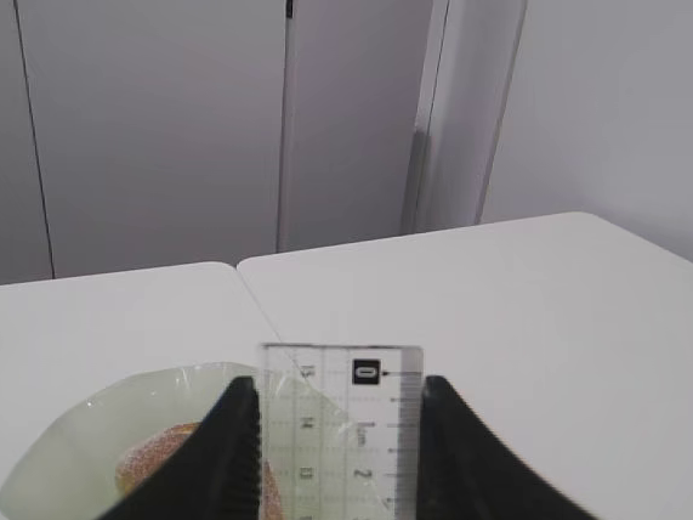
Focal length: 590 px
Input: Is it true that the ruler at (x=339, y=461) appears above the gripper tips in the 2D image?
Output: no
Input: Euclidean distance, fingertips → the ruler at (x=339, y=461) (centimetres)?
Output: 1.4 centimetres
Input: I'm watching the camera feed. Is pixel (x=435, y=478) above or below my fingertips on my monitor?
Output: below
